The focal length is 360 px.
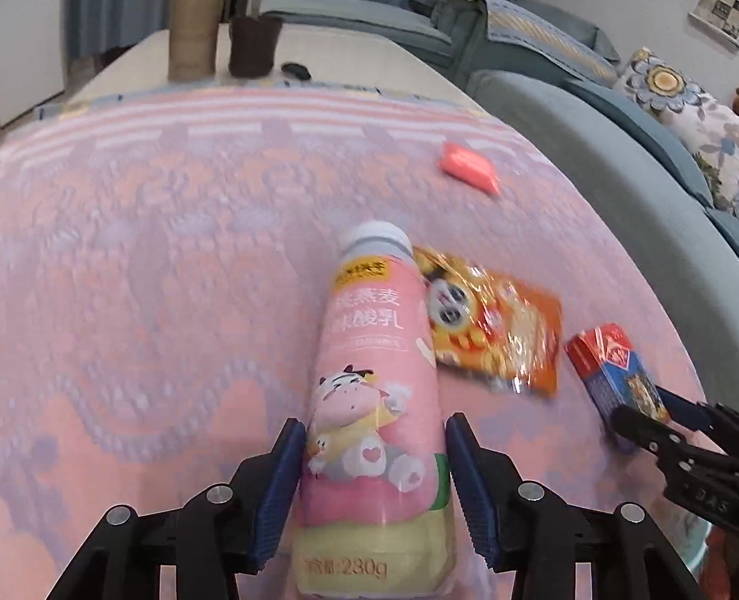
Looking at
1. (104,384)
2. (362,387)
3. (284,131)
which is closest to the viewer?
(362,387)

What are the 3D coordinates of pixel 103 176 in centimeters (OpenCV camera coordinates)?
(-22.0, -11.0, 22.2)

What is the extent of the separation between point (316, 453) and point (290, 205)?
0.605 feet

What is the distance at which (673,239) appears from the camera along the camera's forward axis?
496 mm

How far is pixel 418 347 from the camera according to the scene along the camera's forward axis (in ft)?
0.412

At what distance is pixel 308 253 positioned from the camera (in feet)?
0.706

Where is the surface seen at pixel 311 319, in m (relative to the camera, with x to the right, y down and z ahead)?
(-0.031, 0.010, 0.186)

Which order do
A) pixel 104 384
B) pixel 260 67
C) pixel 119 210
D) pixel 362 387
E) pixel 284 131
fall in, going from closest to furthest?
pixel 362 387 < pixel 104 384 < pixel 119 210 < pixel 284 131 < pixel 260 67

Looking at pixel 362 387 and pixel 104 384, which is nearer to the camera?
pixel 362 387

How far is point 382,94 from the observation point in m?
0.450

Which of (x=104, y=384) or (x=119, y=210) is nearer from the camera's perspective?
(x=104, y=384)

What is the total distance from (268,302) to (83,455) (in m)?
0.125

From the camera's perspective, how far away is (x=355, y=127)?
34.6 cm

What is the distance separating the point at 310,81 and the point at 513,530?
1.748ft

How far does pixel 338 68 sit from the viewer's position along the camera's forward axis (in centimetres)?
51.3

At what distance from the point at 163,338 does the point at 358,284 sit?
4.03 inches

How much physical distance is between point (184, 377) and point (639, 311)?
0.377 m

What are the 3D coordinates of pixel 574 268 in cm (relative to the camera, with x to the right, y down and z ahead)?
(18.4, -3.2, 28.4)

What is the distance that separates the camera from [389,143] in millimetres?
338

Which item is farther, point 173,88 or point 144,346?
point 173,88

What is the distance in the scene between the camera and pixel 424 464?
9.5 cm

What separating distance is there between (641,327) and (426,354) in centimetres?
27.1

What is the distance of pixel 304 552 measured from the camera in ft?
0.265
